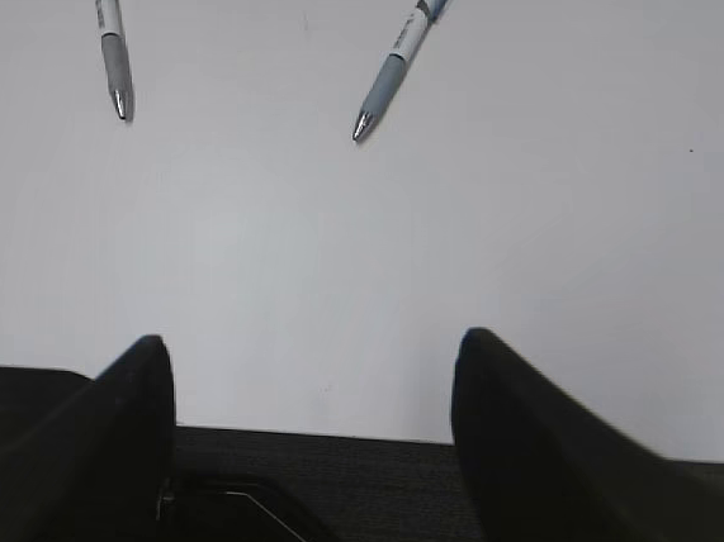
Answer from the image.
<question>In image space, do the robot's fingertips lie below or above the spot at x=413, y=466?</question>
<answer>above</answer>
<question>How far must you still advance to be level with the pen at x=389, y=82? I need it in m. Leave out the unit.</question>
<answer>0.25</answer>
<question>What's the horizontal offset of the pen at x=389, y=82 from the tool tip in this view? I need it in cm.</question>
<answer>right: 5</answer>
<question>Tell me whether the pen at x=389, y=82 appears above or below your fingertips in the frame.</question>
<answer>above</answer>
